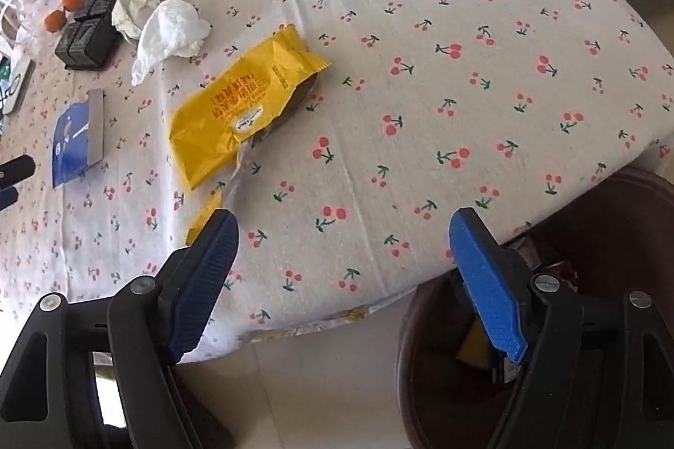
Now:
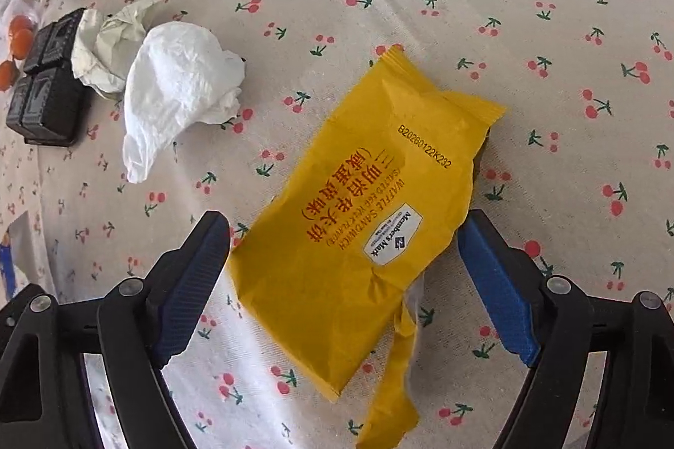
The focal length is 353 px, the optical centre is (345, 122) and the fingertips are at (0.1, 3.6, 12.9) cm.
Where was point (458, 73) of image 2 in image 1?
[318, 41]
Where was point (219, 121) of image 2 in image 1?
[186, 55]
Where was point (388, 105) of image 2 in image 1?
[272, 54]
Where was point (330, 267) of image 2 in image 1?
[217, 131]
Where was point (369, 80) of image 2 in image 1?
[267, 40]
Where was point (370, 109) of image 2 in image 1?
[262, 55]
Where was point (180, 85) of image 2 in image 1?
[170, 33]
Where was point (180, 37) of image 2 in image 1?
[175, 7]
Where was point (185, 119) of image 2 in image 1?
[168, 52]
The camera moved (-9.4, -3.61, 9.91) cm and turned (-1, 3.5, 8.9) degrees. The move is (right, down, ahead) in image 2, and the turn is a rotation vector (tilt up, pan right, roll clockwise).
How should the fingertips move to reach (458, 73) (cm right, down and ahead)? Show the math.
Match in image 1: (318, 41)
Lens distortion: small
With the camera's turn undone = (318, 41) rotated by (1, -3.5, -8.9) degrees = (283, 41)
Shift in x = 283 - 458 = -175 px
Pixels from centre = 283 - 345 = -62 px
Depth = (focal length * move right - pixels from centre * move ahead) / shift = (353 * (-9.4) - (-62) * 9.91) / (-175) = (-3318.2 - (-614.42)) / (-175) = -2703.78 / (-175) = 15.5 cm
Right of the camera ~ 5.2 cm
Down from the camera ~ -2.3 cm
Offset = (right, down, depth) - fingertips = (5.2, -2.3, 15.5) - (0.1, 3.6, 12.9) = (5.1, -5.9, 2.6) cm
Between the fingers? no
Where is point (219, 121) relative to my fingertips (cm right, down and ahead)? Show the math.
Match in image 1: (186, 55)
Lens distortion: too large to triangulate
Depth ~ 15.5 cm
Right of the camera ~ -5.8 cm
Down from the camera ~ -0.1 cm
Offset = (right, down, depth) - fingertips = (-5.8, -0.1, 15.5) - (0.1, 3.6, 12.9) = (-5.9, -3.7, 2.6) cm
Between the fingers? no
